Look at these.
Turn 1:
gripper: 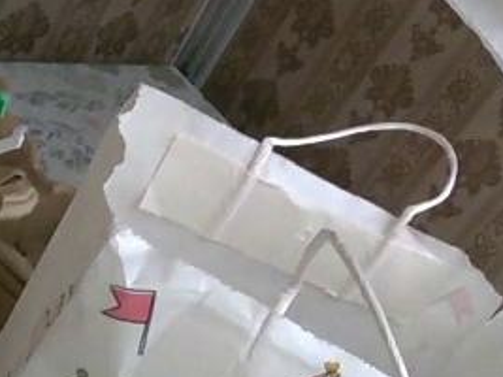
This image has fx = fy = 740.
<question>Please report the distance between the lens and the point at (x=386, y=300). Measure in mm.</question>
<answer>372 millimetres</answer>
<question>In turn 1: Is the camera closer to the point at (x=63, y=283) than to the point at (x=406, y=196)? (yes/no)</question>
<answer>Yes</answer>
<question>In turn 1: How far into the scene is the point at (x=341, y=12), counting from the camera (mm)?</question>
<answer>921 millimetres</answer>
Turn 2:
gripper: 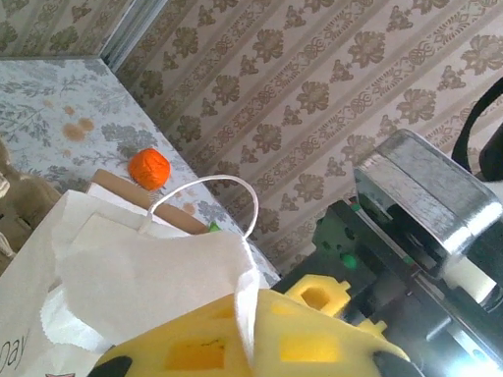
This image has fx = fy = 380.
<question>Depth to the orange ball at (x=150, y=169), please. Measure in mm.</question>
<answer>680 millimetres</answer>
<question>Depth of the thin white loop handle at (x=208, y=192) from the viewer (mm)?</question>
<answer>843 millimetres</answer>
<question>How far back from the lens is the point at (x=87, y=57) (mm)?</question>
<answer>846 millimetres</answer>
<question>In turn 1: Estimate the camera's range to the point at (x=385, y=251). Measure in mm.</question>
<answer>357 millimetres</answer>
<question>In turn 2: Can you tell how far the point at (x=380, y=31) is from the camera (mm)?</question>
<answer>689 millimetres</answer>
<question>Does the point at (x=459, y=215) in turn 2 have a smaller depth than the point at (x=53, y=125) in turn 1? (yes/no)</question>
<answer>Yes</answer>
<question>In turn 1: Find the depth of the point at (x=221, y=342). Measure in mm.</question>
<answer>243 millimetres</answer>
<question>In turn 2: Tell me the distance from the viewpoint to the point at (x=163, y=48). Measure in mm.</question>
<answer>861 millimetres</answer>
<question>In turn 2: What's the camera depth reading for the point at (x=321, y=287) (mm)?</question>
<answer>164 millimetres</answer>
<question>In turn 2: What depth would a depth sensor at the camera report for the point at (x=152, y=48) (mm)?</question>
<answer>872 millimetres</answer>
